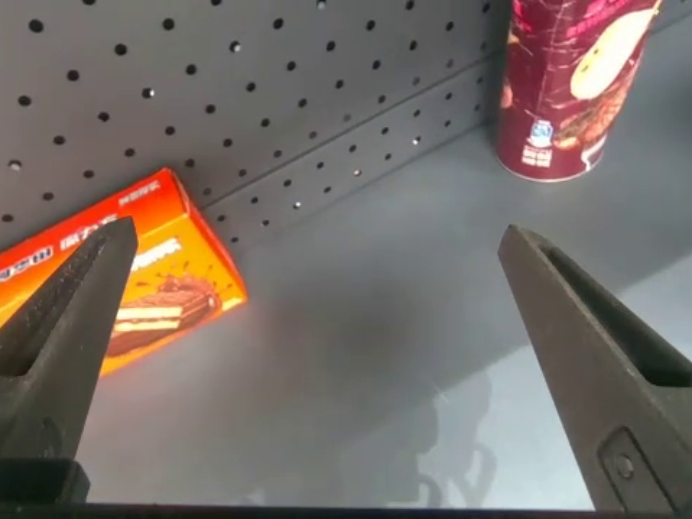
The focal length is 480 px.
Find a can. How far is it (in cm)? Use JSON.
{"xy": [577, 36], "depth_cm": 23.2}
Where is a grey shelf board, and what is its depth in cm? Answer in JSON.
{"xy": [353, 396], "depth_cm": 27.3}
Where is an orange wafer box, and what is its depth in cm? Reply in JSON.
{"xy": [185, 286], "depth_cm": 28.6}
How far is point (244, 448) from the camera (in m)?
0.27
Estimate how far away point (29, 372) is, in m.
0.08
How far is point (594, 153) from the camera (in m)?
0.30
